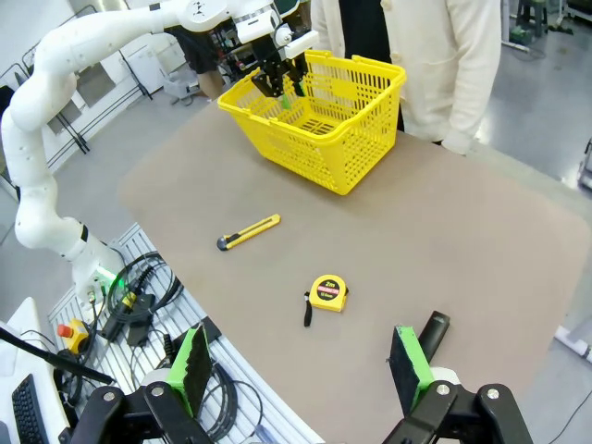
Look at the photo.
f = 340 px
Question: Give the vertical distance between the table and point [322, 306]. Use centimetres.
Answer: 1.6 centimetres

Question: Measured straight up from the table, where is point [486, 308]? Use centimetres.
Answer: 0.0 centimetres

